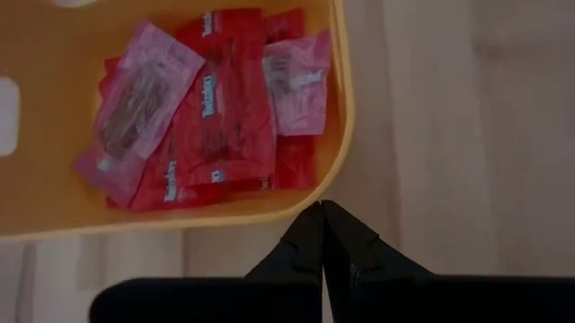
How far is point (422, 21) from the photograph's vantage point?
17.0 cm

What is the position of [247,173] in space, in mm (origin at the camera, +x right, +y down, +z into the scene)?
(-22, 5, 156)

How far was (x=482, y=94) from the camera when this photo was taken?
0.157m

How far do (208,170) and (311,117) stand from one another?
0.063 meters

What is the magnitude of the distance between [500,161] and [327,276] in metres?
0.122

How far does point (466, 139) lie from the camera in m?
0.156

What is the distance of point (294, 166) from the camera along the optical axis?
0.162 m

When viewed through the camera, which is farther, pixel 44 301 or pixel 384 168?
pixel 44 301

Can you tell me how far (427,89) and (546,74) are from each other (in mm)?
57

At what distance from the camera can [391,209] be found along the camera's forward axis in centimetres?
16.3

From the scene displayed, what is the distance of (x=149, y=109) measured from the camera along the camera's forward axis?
0.177m

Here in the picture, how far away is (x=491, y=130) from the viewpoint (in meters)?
0.153

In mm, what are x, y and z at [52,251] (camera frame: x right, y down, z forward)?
(-186, 69, 226)

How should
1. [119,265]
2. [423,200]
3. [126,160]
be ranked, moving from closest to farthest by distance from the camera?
[423,200], [126,160], [119,265]

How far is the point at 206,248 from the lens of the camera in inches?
7.50

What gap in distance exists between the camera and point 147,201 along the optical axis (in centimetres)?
17.4

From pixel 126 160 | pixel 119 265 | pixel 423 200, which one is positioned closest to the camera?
pixel 423 200

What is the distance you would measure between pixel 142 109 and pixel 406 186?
16.4cm

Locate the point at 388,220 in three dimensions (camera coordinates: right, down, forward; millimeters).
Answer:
(56, 32, 162)

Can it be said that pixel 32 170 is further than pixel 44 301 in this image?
No

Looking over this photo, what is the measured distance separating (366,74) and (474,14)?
2.64 inches

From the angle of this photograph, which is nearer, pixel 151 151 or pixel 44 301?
pixel 151 151

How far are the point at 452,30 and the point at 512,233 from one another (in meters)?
0.115
